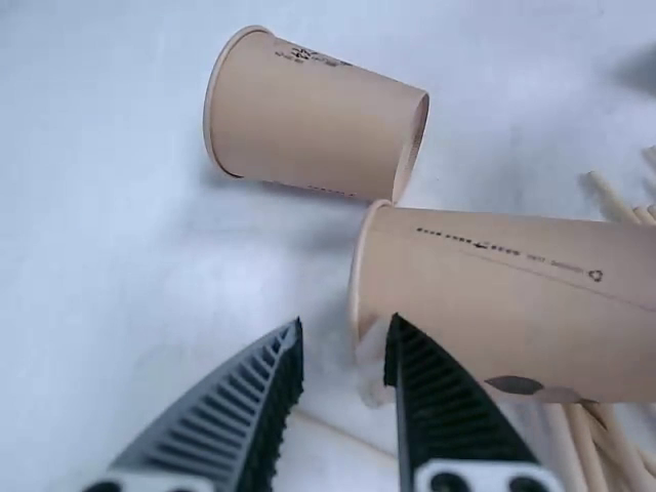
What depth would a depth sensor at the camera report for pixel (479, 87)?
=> 9.5 inches
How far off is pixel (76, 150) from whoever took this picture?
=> 10.9 inches
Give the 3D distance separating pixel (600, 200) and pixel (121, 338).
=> 8.7 inches
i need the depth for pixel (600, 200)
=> 7.9 inches
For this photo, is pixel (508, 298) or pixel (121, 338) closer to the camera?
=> pixel (508, 298)
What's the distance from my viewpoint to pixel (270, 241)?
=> 8.8 inches
